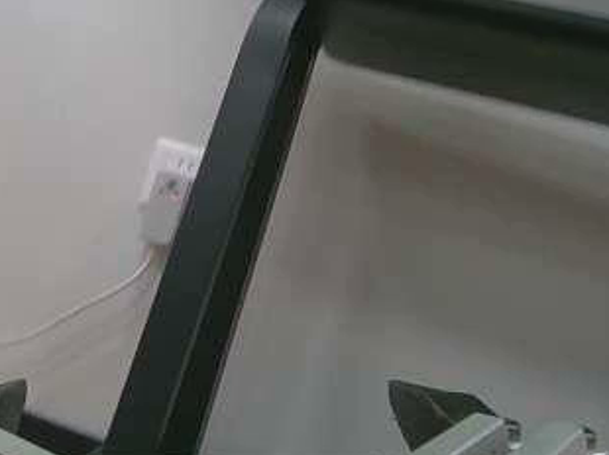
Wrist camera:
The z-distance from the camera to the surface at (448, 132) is 0.886 m.
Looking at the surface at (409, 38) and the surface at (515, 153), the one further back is the surface at (515, 153).
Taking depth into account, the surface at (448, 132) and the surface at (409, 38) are 0.227 m apart.
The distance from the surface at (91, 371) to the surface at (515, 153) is 0.549 m.
